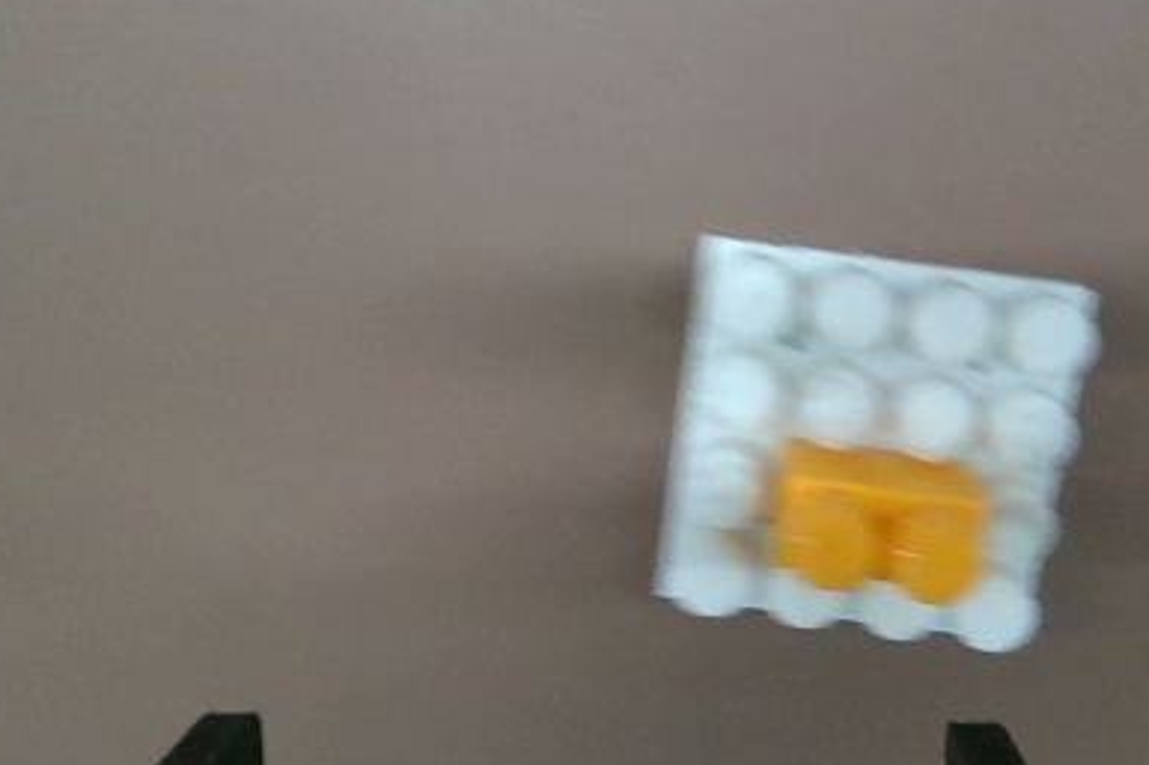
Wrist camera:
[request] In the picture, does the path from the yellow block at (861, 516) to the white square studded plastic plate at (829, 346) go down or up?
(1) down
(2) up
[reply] (2) up
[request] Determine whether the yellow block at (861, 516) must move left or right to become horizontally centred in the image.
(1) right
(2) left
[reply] (2) left
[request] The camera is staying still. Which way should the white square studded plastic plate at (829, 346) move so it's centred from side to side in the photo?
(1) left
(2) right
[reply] (1) left
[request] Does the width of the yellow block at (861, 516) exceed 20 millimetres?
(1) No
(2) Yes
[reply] (2) Yes
